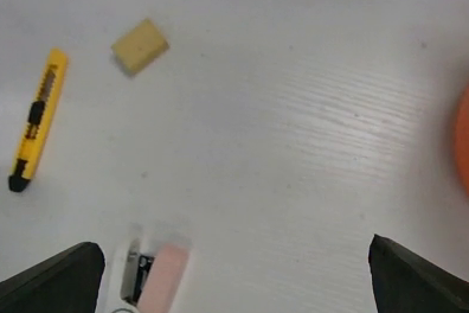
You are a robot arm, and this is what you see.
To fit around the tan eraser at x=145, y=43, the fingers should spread 33 mm.
